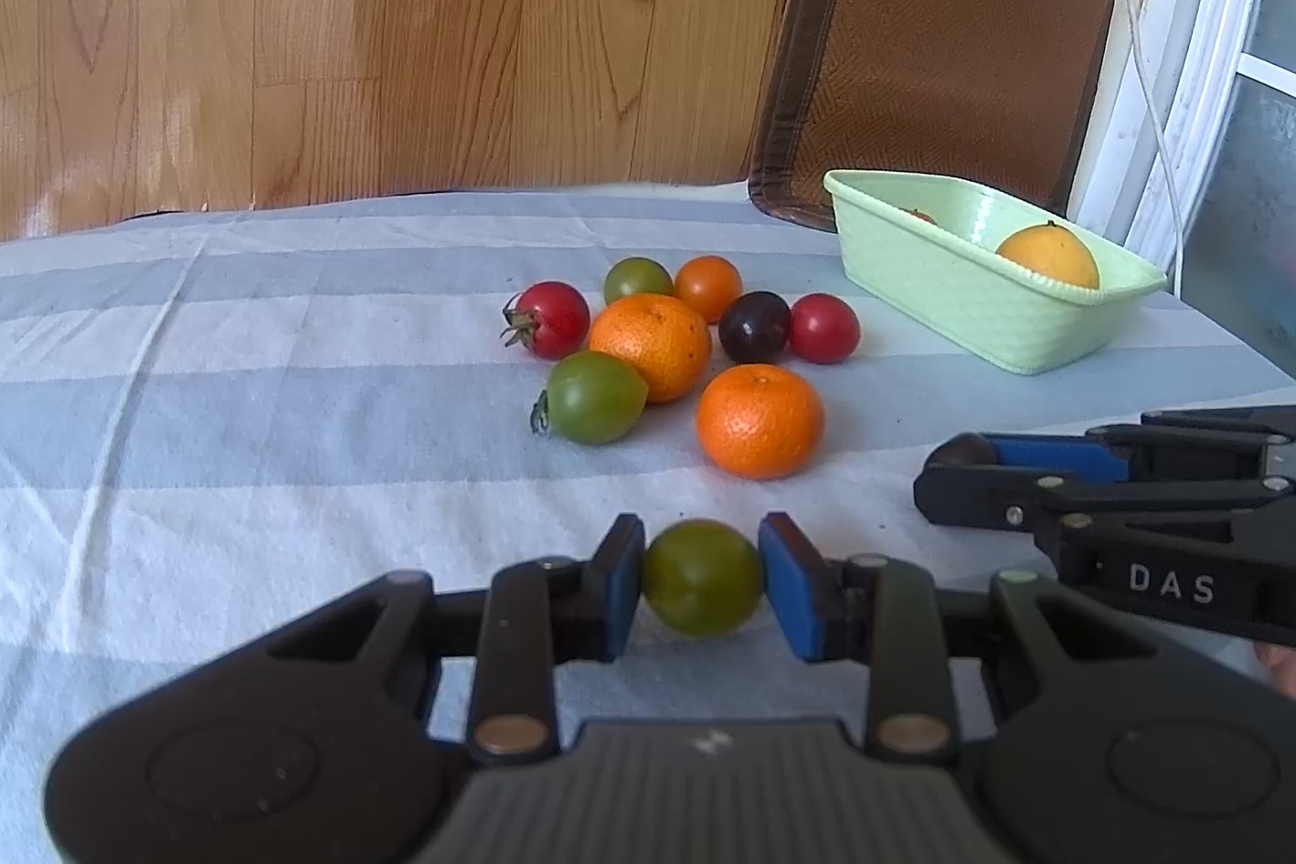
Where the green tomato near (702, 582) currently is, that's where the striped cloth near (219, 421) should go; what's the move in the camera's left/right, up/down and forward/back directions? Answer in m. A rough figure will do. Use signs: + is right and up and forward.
[0.16, -0.03, -0.04]
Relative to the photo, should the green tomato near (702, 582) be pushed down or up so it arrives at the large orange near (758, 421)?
up
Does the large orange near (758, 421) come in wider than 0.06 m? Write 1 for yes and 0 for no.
0
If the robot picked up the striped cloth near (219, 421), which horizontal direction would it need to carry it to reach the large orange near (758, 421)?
right
